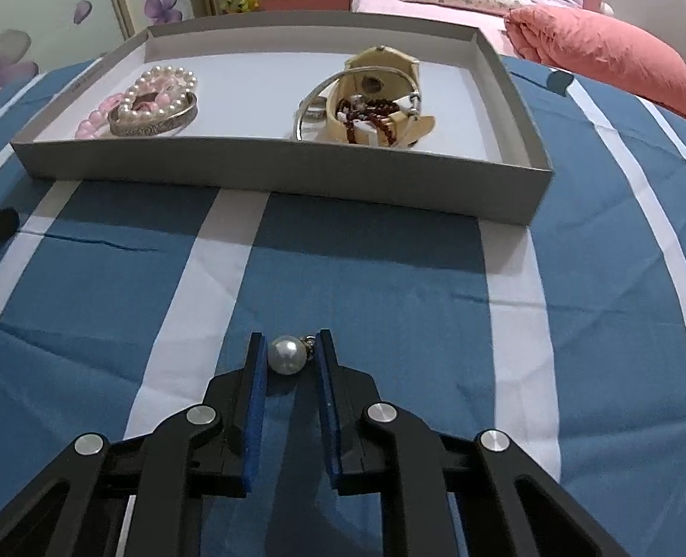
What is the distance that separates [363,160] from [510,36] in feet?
4.546

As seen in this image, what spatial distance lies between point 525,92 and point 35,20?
1299mm

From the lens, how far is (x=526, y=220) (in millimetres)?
163

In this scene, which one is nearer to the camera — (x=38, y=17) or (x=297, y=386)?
(x=297, y=386)

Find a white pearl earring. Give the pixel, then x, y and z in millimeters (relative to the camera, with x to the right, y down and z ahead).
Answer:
[287, 355], at (-18, 26, 121)

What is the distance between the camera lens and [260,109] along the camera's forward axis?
0.726ft

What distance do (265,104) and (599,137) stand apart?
25.5cm

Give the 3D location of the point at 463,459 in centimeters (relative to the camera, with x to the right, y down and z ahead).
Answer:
(2.8, 4.1, 7.3)

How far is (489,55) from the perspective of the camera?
0.743ft

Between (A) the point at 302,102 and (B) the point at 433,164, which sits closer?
(B) the point at 433,164

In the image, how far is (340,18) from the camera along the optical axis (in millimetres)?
264

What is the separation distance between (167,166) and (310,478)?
0.157 m

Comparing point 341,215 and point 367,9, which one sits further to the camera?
point 367,9

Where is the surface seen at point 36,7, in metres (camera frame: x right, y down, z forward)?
(-0.912, -0.832, 0.595)

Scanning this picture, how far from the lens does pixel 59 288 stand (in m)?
0.141

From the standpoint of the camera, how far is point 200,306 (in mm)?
141

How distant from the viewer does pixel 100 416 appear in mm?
111

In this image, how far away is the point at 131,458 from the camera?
6.6 cm

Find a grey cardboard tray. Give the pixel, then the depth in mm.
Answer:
(232,167), 163 mm
